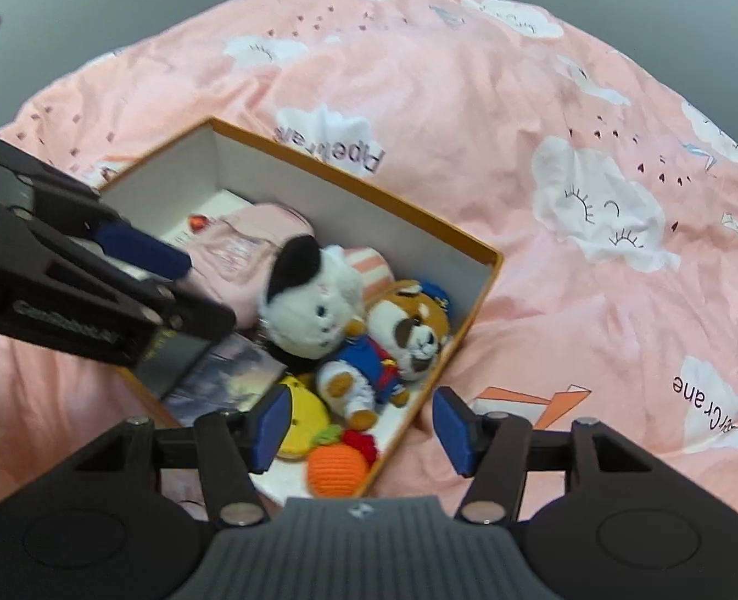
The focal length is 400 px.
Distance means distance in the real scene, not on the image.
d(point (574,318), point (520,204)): 160 mm
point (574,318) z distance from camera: 314 mm
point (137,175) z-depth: 304 mm
